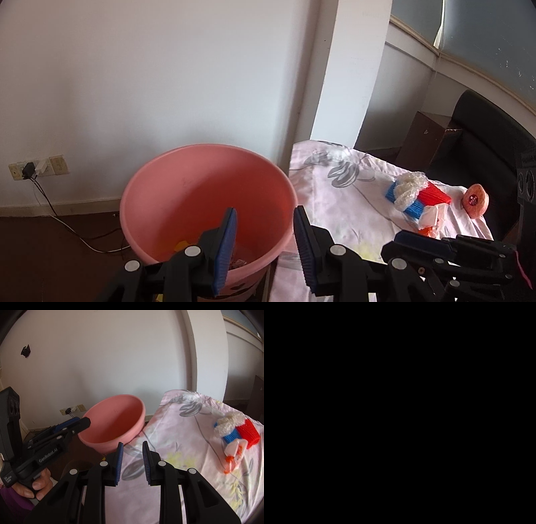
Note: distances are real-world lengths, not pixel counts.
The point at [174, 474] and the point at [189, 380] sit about 0.765 m from each other.
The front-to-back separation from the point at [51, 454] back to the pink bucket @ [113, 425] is 0.368 m.
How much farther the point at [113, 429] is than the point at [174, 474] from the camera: 0.382 m.
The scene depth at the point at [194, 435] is 0.211 m.
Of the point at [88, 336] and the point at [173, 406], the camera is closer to the point at [173, 406].
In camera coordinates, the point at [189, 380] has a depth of 0.638 m.
